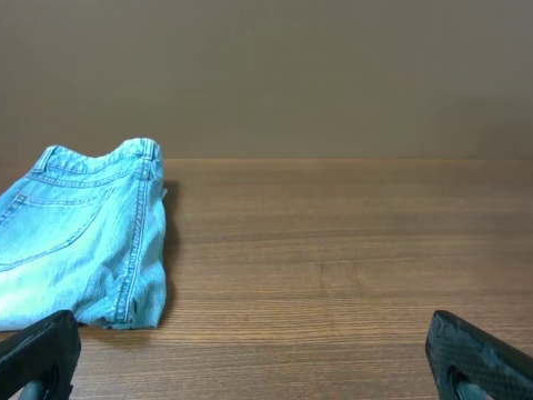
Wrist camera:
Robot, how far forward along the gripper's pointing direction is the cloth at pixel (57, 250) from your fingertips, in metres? 0.215
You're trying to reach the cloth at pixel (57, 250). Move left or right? left
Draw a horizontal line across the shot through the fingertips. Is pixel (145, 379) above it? no
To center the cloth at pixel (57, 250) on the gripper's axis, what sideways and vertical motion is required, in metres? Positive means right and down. -0.190, 0.121
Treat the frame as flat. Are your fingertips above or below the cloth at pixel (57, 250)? below
